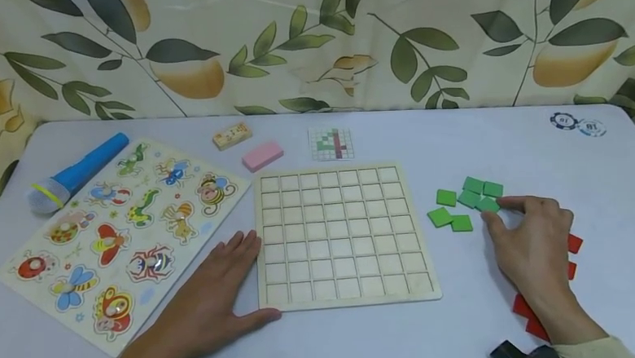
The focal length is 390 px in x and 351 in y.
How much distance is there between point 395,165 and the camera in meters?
0.606

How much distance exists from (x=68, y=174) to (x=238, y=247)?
11.52 inches

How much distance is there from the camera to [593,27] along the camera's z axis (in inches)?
21.50

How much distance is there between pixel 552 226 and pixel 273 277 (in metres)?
0.337

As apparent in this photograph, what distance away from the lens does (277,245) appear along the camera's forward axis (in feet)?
1.717

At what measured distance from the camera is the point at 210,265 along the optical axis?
0.480m

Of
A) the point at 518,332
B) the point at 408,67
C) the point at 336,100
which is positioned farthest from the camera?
the point at 336,100

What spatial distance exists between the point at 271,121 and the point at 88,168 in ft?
0.980

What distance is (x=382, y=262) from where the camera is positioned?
20.26 inches

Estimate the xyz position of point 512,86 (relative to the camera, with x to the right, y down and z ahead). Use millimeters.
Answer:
(304, -160, 633)

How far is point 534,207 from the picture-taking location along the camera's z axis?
495 millimetres

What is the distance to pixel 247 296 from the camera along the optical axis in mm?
487

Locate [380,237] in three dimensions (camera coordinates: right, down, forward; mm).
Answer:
(83, 87, 534)

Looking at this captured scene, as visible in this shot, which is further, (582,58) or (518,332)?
(582,58)

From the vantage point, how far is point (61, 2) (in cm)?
44.9

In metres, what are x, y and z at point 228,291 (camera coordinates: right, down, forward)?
(-0.103, 0.144, 0.446)

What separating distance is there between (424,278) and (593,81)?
17.66 inches

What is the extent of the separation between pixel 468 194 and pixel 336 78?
0.269 metres

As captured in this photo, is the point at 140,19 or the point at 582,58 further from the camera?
the point at 582,58

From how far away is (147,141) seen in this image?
625 mm

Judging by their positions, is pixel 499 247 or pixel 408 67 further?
pixel 408 67

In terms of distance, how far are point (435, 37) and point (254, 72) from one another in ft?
0.857

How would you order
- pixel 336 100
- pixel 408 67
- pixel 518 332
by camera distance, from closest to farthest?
pixel 518 332 → pixel 408 67 → pixel 336 100
